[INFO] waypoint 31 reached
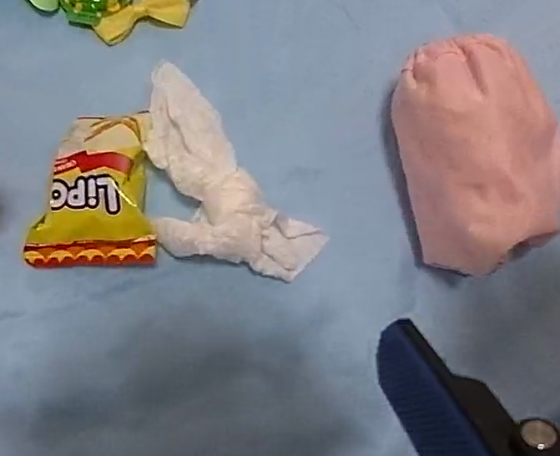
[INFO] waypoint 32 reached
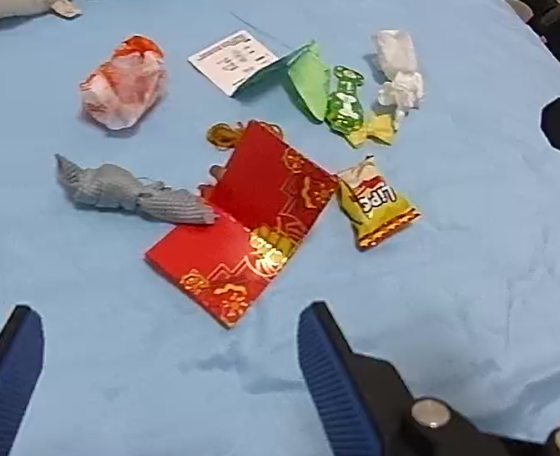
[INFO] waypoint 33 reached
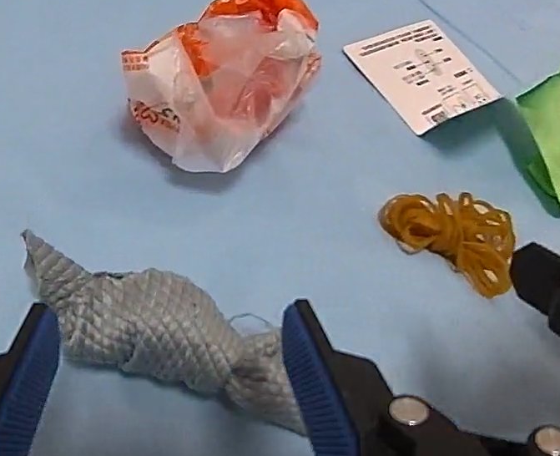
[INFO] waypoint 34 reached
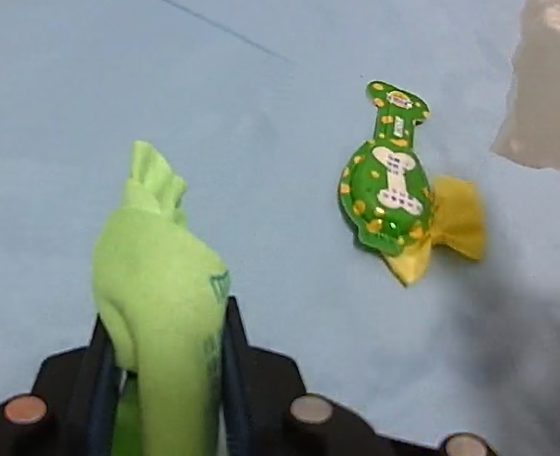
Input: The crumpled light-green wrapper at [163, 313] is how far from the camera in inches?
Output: 3.7
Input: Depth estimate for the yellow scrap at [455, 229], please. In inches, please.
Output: 9.2
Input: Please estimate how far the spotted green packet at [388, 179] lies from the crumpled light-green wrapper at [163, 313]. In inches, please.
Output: 6.1
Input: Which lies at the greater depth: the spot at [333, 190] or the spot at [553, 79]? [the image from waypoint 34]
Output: spot at [333, 190]
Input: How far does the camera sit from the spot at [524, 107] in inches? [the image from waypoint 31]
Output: 9.2
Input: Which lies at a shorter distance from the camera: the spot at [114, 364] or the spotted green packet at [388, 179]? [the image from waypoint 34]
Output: spot at [114, 364]
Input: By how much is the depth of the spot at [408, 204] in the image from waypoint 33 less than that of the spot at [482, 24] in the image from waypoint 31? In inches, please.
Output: 4.2
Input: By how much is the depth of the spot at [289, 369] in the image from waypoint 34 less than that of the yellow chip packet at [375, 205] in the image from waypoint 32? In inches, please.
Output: 14.1
